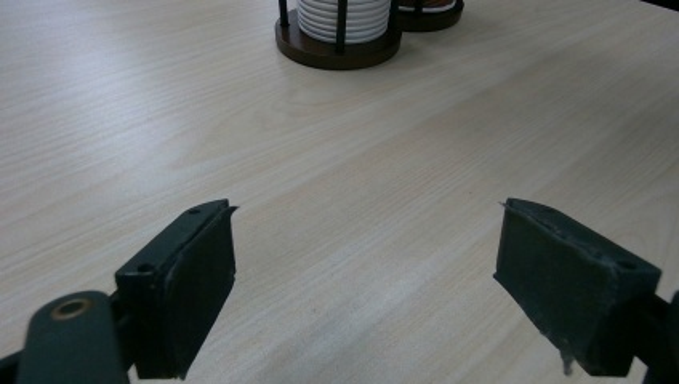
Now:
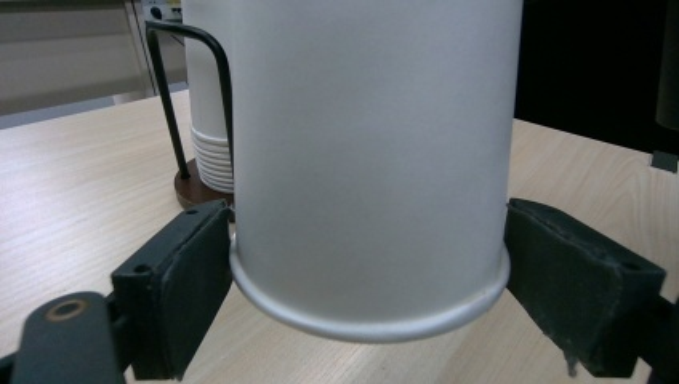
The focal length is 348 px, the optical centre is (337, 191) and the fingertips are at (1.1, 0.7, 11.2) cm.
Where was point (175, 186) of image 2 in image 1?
[275, 33]
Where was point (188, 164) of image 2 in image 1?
[289, 12]
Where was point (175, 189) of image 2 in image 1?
[274, 36]
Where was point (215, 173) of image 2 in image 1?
[317, 19]
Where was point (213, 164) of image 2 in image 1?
[316, 8]
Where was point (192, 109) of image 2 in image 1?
out of view
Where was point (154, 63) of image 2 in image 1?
out of view
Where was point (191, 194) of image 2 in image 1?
[290, 42]
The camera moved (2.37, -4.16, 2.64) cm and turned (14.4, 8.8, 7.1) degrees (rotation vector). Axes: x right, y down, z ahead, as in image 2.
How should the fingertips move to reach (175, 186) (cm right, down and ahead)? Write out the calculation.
Match in image 1: (275, 33)
Lens distortion: small
Without the rotation = (275, 33) rotated by (-14.4, -8.8, -7.1) degrees = (211, 137)
Parallax in y = 137 - 186 = -49 px
Pixels from centre = 137 - 191 = -54 px
Depth = (focal length · move down - pixels from centre · move ahead) / parallax = (348 · (-4.16) - (-54) · 2.64) / (-49) = (-1447.68 - (-142.56)) / (-49) = -1305.12 / (-49) = 26.6 cm
Right of the camera = (x - centre x) · depth / focal length = (175 - 337) · 26.6 / 348 = -12.4 cm
Down from the camera = (y - centre y) · depth / focal length = (186 - 191) · 26.6 / 348 = -0.4 cm
From the fingertips = (right, down, depth) - fingertips = (-12.4, -0.4, 26.6) - (1.1, 0.7, 11.2) = (-13.5, -1.1, 15.4) cm
Would the fingertips close on that exact spot? no
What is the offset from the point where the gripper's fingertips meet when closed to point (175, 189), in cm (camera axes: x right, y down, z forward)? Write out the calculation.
Match in image 1: (274, 36)
Lens distortion: small
Without the rotation = (274, 36) rotated by (-14.4, -8.8, -7.1) degrees = (210, 139)
Parallax in y = 139 - 189 = -50 px
Pixels from centre = 139 - 191 = -52 px
Depth = (focal length · move down - pixels from centre · move ahead) / parallax = (348 · (-4.16) - (-52) · 2.64) / (-50) = (-1447.68 - (-137.28)) / (-50) = -1310.4 / (-50) = 26.2 cm
Right of the camera = (x - centre x) · depth / focal length = (175 - 337) · 26.2 / 348 = -12.2 cm
Down from the camera = (y - centre y) · depth / focal length = (189 - 191) · 26.2 / 348 = -0.2 cm
From the fingertips = (right, down, depth) - fingertips = (-12.2, -0.2, 26.2) - (1.1, 0.7, 11.2) = (-13.3, -0.9, 15.0) cm
Would the fingertips close on that exact spot? no
